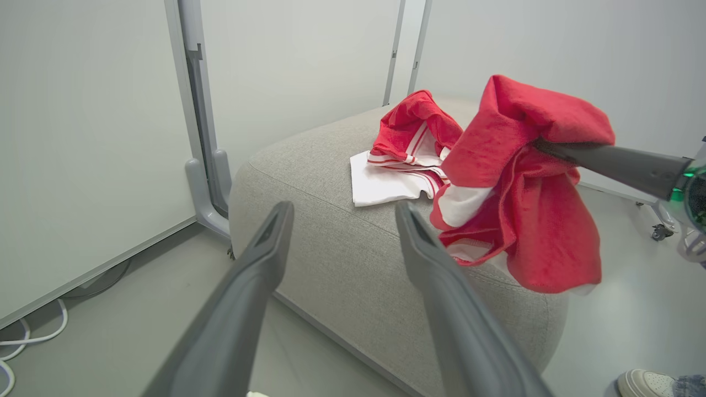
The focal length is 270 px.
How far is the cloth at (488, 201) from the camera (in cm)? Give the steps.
True size: about 13.1 cm
Opposite edges: (470, 265), (523, 84)
Size in the image = sqrt((523 - 470)^2 + (265 - 84)^2) = 189 px
Depth = focal length * true size / size in the image = 270 * 13.1 / 189 = 18.7 cm
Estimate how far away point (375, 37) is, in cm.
117.7
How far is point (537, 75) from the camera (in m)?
1.07
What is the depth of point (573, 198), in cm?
17.3
